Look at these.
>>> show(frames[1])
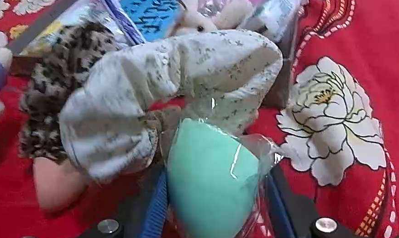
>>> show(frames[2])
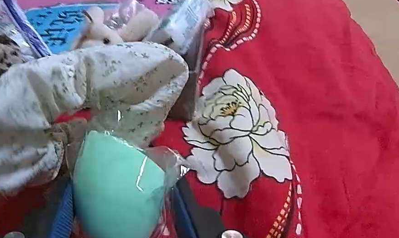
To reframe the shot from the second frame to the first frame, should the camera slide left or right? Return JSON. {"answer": "left"}
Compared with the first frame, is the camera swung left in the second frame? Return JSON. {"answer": "no"}
